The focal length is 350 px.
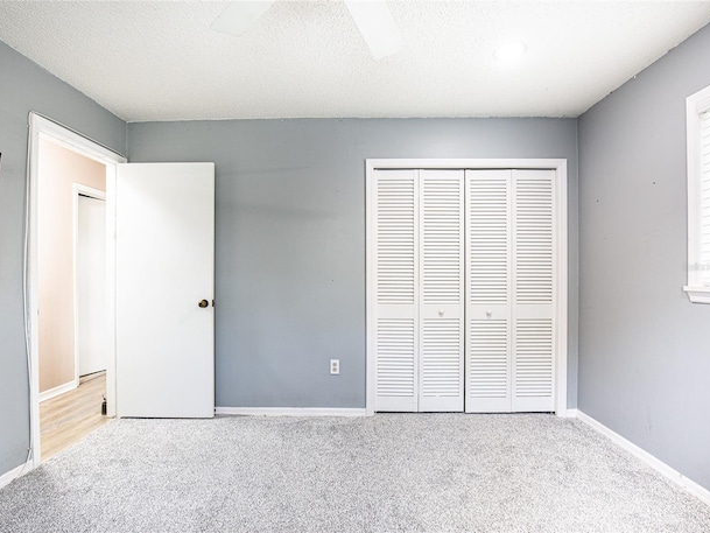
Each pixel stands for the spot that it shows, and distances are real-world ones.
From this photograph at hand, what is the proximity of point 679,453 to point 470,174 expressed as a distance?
2088 millimetres

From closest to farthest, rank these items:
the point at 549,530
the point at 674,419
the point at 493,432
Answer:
the point at 549,530 → the point at 674,419 → the point at 493,432

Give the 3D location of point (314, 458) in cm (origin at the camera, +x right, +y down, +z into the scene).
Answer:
(-24, 114, 205)

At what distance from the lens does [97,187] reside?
11.8ft

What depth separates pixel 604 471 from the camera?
1.94 m

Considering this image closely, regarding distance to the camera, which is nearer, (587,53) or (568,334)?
(587,53)

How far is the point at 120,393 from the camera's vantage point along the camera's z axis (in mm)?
2635

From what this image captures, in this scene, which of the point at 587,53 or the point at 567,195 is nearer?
the point at 587,53

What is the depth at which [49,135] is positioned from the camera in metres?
2.11

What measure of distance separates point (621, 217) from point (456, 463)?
1872 millimetres

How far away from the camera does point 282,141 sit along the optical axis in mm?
2739

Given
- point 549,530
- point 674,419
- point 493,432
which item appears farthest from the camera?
point 493,432

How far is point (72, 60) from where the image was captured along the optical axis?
196cm

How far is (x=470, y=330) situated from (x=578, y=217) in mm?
1210

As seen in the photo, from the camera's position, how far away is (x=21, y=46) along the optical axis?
183 cm

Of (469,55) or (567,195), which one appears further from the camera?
(567,195)

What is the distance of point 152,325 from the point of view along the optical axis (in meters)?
2.64

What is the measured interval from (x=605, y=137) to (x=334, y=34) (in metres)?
1.97

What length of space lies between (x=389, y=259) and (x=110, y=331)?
88.3 inches

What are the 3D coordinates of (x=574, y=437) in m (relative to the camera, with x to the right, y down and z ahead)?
(1.47, 1.15, 2.33)

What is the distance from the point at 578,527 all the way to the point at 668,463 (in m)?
0.83

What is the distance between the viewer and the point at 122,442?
7.41 feet

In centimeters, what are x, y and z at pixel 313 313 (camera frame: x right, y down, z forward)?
(-33, 37, 273)
